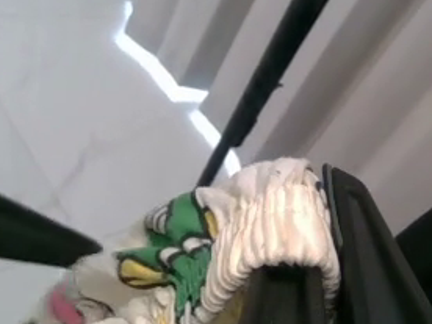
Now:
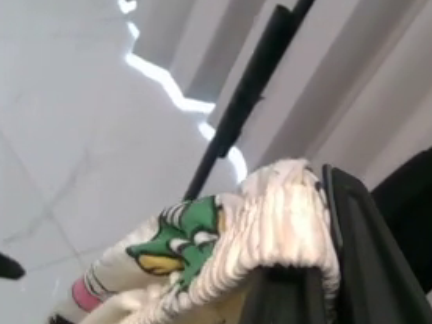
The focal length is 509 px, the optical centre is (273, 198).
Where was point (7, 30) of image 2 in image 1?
[14, 10]
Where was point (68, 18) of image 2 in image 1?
out of view
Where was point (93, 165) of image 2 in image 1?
[101, 150]
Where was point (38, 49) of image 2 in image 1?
[46, 30]
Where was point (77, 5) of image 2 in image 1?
out of view
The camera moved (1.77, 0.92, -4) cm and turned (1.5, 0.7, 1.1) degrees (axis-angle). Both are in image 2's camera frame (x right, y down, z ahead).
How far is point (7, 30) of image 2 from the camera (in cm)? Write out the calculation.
In image 1: (14, 10)
Lens distortion: small
Corrected for the turn = (14, 10) rotated by (-1.5, -0.7, -1.1) degrees = (5, 29)
Parallax in x = 5 - 7 = -2 px, too small to triangulate
Depth ≈ 148.8 cm
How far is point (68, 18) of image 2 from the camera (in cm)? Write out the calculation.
In image 1: out of view, so can't triangulate
Depth ≈ 163.5 cm
